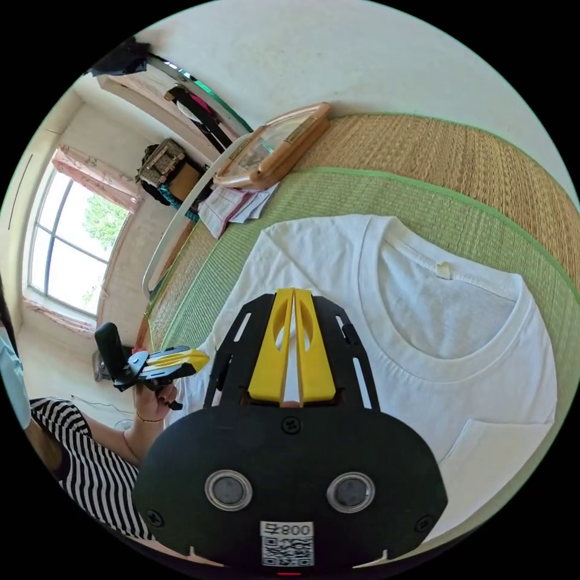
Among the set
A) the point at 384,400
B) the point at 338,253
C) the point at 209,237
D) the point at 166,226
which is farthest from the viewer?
the point at 166,226

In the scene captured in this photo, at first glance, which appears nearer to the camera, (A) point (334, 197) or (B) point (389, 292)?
(B) point (389, 292)

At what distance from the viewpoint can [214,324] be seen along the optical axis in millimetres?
376

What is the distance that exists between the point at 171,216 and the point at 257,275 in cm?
310.4

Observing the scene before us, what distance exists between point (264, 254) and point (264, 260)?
14 mm

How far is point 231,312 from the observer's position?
354mm

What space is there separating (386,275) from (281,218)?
0.886ft

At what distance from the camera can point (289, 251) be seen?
0.32 metres

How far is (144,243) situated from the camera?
2.24 meters

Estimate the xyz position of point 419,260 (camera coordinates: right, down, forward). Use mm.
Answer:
(168, -45, 183)

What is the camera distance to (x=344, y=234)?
10.12 inches

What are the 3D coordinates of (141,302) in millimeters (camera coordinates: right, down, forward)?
(-3146, 150, 2691)

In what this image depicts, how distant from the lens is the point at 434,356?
147 millimetres

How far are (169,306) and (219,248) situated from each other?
37.7cm

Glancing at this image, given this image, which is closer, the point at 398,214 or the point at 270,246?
the point at 398,214

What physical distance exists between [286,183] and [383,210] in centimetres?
29.3

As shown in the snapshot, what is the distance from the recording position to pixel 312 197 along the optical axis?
13.26 inches

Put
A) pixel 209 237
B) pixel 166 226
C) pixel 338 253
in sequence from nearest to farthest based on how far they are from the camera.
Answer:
pixel 338 253 → pixel 209 237 → pixel 166 226

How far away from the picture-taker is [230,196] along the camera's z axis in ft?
1.84

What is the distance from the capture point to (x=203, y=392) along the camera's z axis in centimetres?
33.9

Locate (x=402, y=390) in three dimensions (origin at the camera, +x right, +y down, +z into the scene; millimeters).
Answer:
(131, 113, 157)

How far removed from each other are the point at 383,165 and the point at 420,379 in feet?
1.25

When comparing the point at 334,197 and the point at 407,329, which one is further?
the point at 334,197
